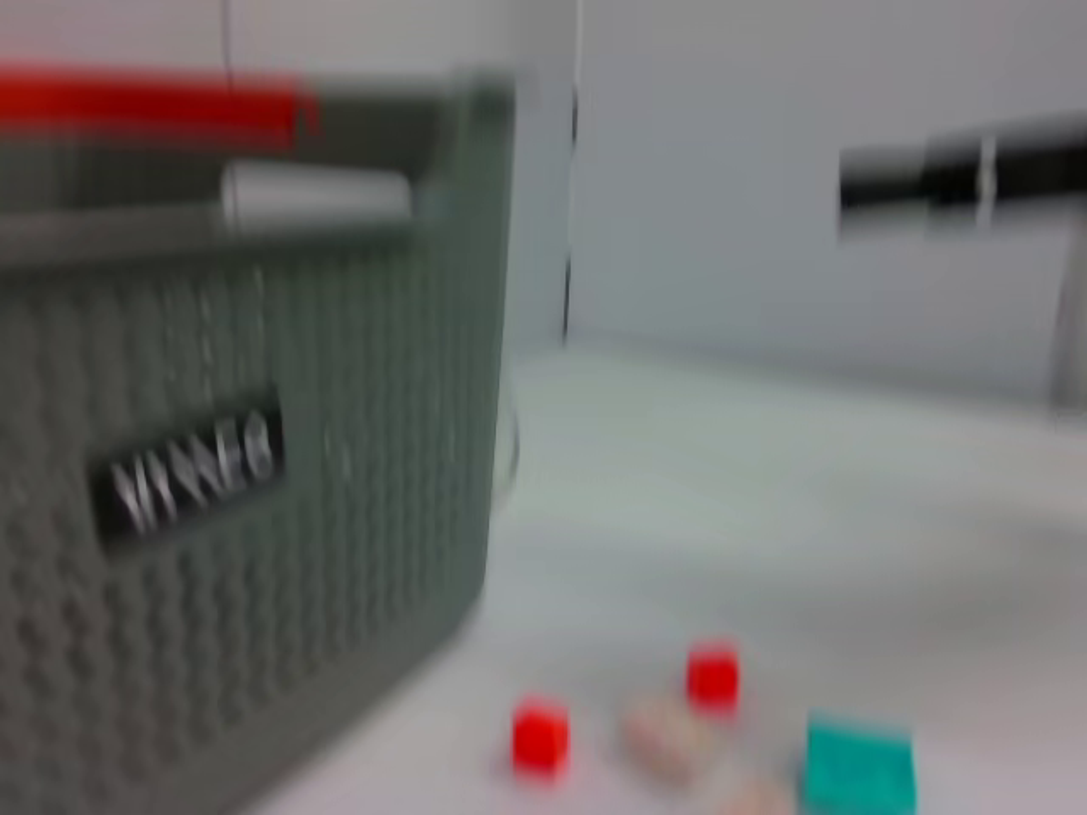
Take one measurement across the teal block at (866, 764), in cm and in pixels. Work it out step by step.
True span ≈ 3.2 cm
Endpoints: (804, 764), (912, 764)
Span in pixels = 912 − 804 = 108 px
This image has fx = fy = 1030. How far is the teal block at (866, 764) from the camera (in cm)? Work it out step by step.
Distance from the camera = focal length × true span ÷ span in pixels = 1030 × 3.2 ÷ 108 = 30.5 cm
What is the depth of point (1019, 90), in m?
0.76
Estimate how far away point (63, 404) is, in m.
0.21
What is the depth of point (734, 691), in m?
0.36
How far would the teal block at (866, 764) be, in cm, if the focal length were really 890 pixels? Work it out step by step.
Distance from the camera = focal length × true span ÷ span in pixels = 890 × 3.2 ÷ 108 = 26.4 cm
